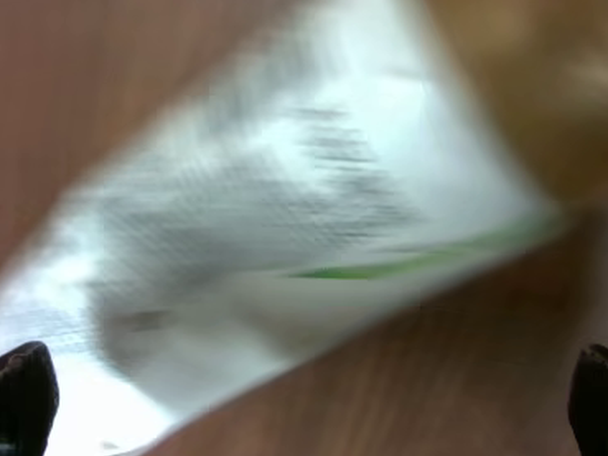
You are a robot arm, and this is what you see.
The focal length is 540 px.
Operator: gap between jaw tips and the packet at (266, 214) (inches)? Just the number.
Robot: 2.0
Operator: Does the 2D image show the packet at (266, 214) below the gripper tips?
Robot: no
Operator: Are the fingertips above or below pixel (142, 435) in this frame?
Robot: above
